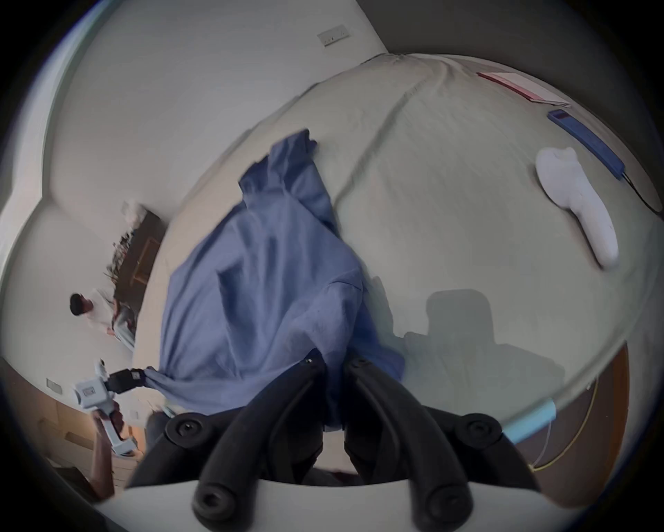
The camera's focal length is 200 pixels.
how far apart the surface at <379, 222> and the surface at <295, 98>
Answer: 1.192 m.
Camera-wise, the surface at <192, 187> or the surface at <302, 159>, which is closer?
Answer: The surface at <302, 159>.
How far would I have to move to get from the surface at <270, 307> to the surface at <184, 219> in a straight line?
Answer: 0.987 m.
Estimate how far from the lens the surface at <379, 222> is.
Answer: 0.199 m.
